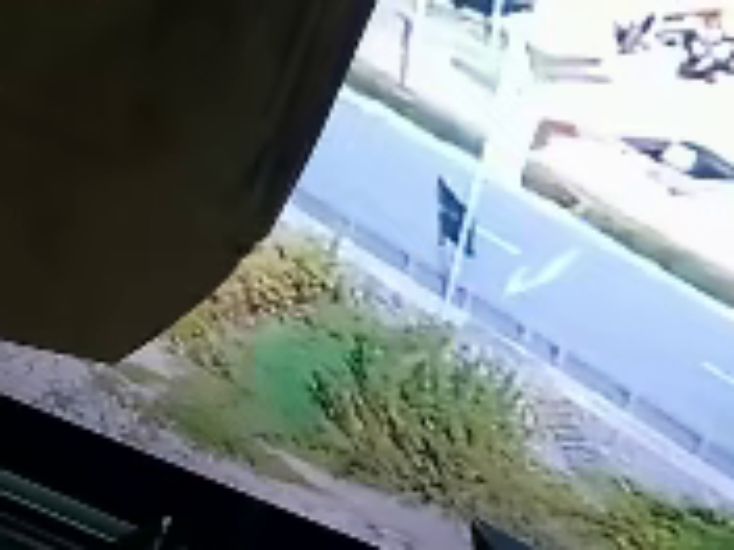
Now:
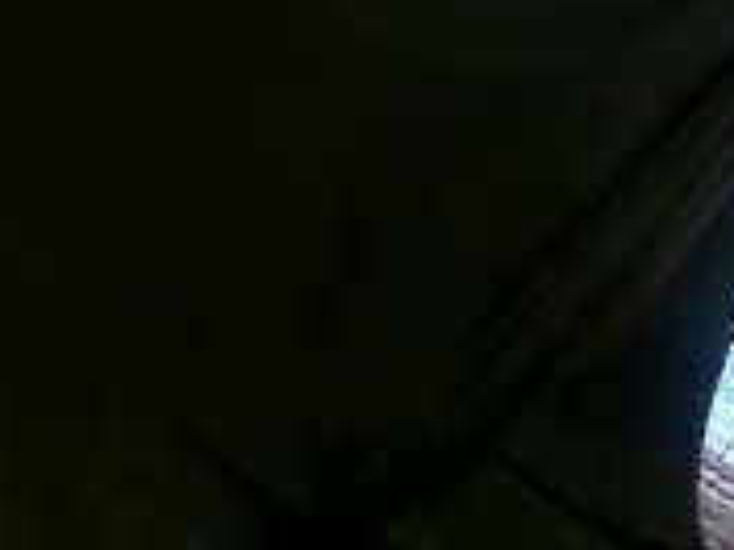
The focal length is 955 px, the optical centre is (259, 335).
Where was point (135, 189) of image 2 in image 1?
out of view
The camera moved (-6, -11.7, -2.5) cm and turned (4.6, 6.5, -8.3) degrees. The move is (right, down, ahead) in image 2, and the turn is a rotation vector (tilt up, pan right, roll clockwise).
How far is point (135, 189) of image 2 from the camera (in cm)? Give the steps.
Match in image 1: out of view, so can't triangulate
Estimated depth: about 22.6 cm
